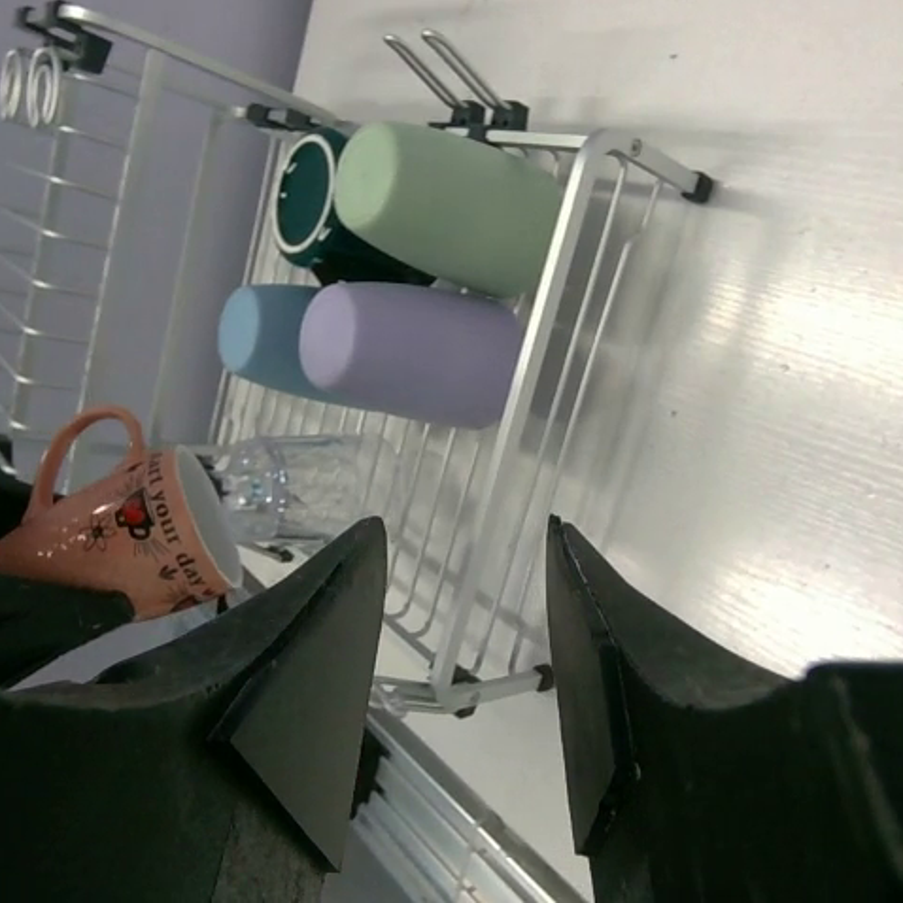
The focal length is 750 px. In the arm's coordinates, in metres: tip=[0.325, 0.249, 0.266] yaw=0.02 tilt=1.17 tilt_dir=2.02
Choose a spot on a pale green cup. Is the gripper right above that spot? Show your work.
Pale green cup: pixel (450, 204)
Where the gripper would land: (884, 533)
Offset right in the image ≈ -0.145 m
Offset up in the image ≈ 0.157 m
Image right, in the arm's axes = (cos(yaw), sin(yaw)) = (cos(0.02), sin(0.02)) = (1.000, 0.020)
Image up, in the arm's axes = (-sin(yaw), cos(yaw)) = (-0.020, 1.000)
Move = offset right * image right + offset up * image up = -0.145 * (1.000, 0.020) + 0.157 * (-0.020, 1.000) = (-0.148, 0.154) m
Goal = tip + move = (0.325, 0.249) + (-0.148, 0.154) = (0.177, 0.403) m
Distance to move = sqrt((-0.148)^2 + 0.154^2) = 0.214 m
Lined up (within 0.02 m)? 0.214 >= 0.02, so no
